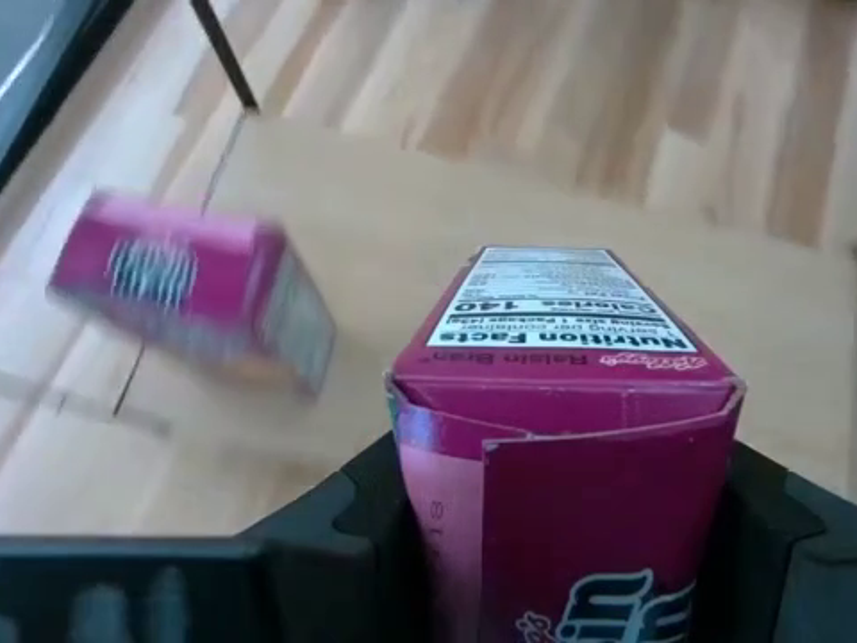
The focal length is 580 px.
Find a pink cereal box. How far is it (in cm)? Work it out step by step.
Location: (559, 472)
Edges: (397, 444), (731, 444)
Apparent size = 731 - 397 = 334 px
Actual size ≈ 3.8 cm
Depth = focal length · actual size / apparent size = 580 · 3.8 / 334 = 6.6 cm
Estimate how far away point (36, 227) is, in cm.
37.8
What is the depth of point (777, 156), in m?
0.446
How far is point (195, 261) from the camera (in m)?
0.205
